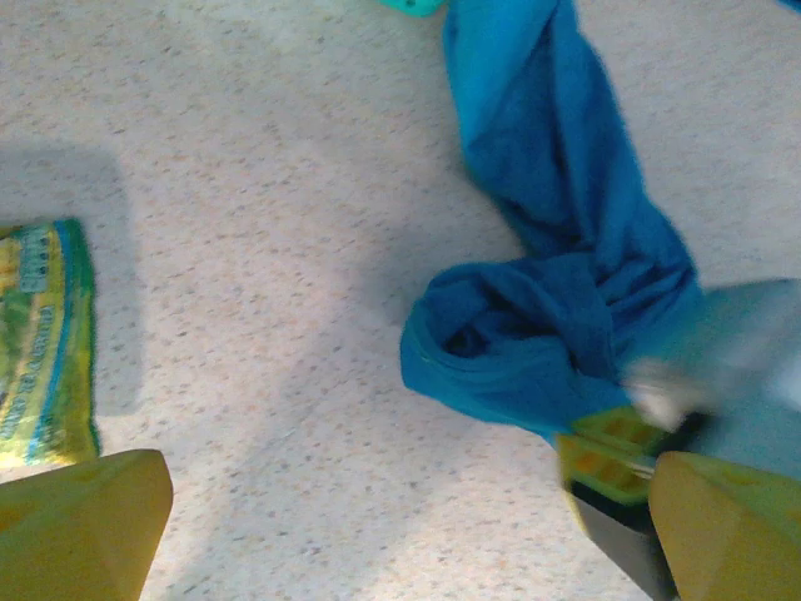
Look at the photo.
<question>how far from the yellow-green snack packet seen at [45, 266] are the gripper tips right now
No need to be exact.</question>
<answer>It measures 26 cm.</answer>
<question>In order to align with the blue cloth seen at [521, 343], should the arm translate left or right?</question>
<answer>Going by the photo, right.</answer>
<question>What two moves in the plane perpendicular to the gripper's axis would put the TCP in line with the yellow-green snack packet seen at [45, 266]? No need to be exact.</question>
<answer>Shift 20 cm left and 3 cm down.</answer>
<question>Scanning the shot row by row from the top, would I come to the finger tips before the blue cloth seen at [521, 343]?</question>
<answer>No.</answer>
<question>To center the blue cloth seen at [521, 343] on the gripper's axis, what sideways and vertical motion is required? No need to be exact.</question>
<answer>Move 6 cm right and 6 cm down.</answer>
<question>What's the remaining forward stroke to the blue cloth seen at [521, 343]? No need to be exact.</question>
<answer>14 cm forward.</answer>
